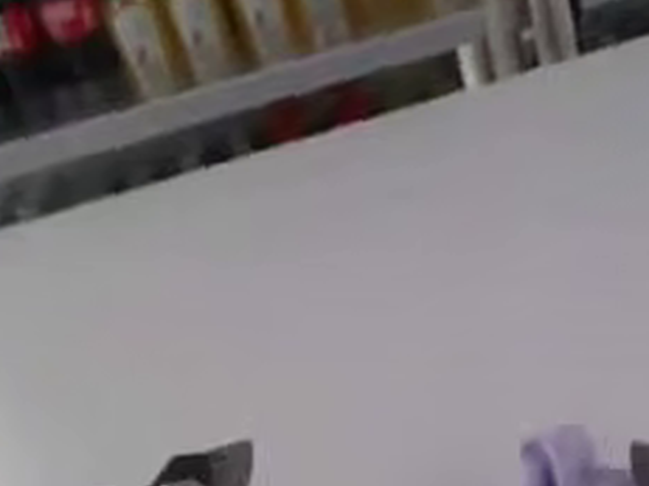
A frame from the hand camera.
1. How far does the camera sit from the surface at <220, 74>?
1108 mm
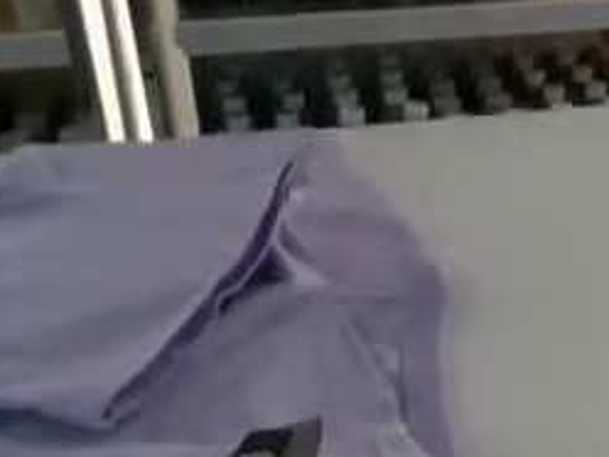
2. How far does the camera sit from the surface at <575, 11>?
963 mm
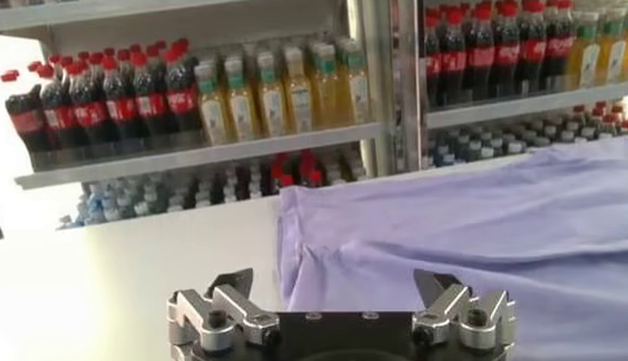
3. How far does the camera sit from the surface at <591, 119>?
1201 mm
